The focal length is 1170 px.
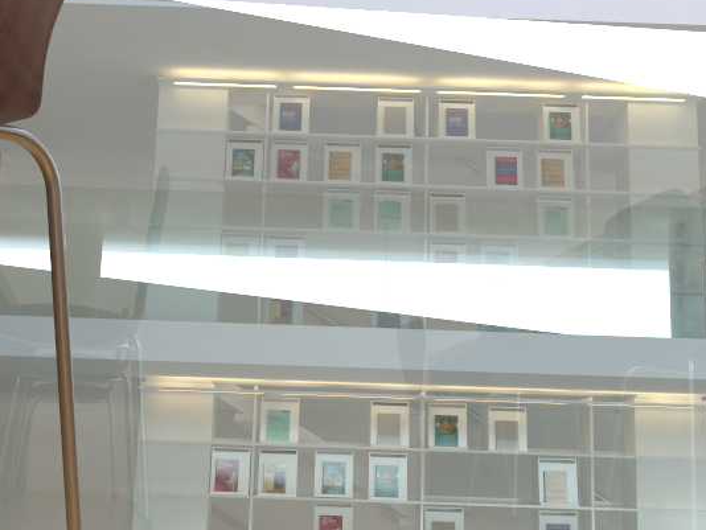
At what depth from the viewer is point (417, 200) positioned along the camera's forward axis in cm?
165

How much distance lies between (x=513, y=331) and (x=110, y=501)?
1.94 ft

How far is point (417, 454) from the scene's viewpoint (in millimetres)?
1588

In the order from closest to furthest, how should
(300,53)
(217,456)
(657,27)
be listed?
(217,456) → (300,53) → (657,27)

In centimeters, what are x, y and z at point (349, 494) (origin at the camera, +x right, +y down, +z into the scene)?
(0, 31, 157)

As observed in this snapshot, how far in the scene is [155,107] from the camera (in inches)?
63.9

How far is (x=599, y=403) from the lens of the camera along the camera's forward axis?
1632mm

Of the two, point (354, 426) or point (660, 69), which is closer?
point (354, 426)

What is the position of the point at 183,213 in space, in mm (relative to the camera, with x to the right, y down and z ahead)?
(-234, -71, 1603)

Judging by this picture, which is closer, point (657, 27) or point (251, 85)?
point (251, 85)

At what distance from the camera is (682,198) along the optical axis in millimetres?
1699

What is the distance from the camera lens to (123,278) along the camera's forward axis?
62.1 inches

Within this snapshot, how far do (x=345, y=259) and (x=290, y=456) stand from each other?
278 mm

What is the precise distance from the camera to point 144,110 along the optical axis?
5.32ft

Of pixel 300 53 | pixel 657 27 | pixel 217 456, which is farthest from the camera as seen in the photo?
pixel 657 27

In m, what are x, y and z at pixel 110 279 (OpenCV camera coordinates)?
(-0.33, 0.02, 1.58)

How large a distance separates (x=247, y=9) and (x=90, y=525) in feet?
2.44

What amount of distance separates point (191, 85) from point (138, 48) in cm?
9

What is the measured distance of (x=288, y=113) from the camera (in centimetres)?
165

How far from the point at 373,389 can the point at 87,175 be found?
1.60 ft

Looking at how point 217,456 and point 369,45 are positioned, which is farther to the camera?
point 369,45

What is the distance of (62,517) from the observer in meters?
1.52

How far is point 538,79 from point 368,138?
0.88ft
